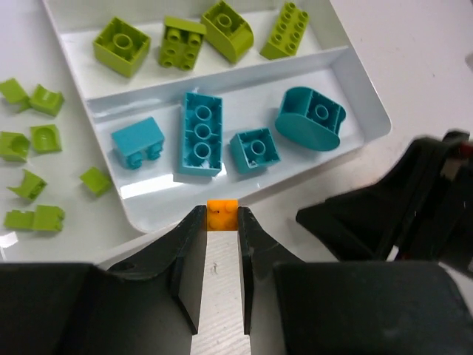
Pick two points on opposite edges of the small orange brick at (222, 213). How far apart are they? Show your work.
Real size ≈ 1.6 cm
Endpoints: (222, 200), (222, 230)
Apparent size = 230 − 200 = 30 px
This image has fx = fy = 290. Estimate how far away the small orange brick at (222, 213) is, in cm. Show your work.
Distance = focal length × real size ÷ apparent size = 290 × 1.6 ÷ 30 = 15.5 cm
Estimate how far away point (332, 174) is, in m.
0.294
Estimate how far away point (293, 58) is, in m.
0.269
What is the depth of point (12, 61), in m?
0.215
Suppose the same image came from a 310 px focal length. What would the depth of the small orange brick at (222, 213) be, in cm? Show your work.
Distance = focal length × real size ÷ apparent size = 310 × 1.6 ÷ 30 = 16.5 cm
